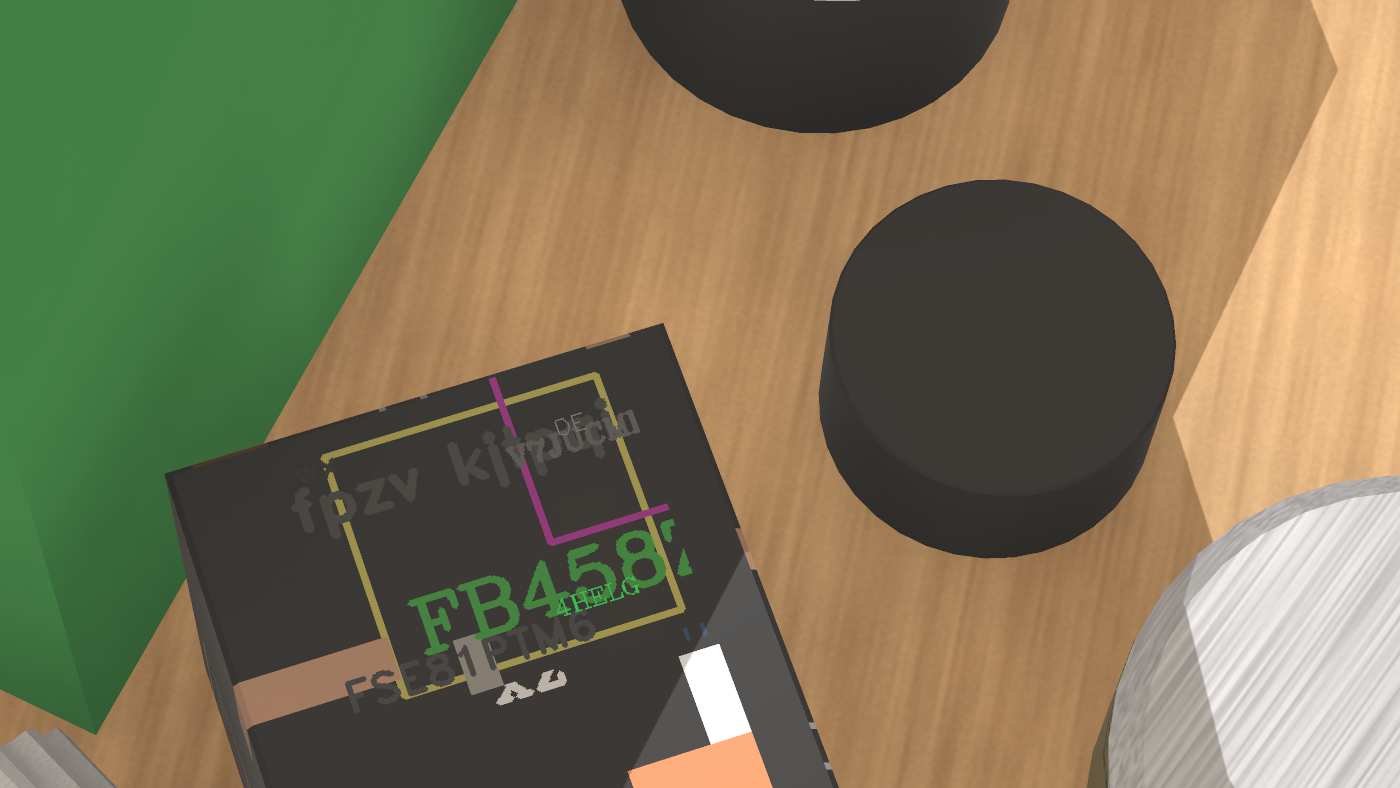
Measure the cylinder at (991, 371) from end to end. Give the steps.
Physical size ≈ 5.2 cm
Edges: (937, 548), (1048, 188)
Size in the image = √((1048 − 937)² + (548 − 188)²) = 377 px
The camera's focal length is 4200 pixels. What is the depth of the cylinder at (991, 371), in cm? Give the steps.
Distance from the camera = focal length × physical size / size in the image = 4200 × 5.2 / 377 = 57.9 cm
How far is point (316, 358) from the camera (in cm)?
59.9
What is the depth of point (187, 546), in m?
0.51
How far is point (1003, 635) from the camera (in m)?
0.59
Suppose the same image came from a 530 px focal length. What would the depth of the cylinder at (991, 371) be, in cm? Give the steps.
Distance from the camera = focal length × physical size / size in the image = 530 × 5.2 / 377 = 7.3 cm
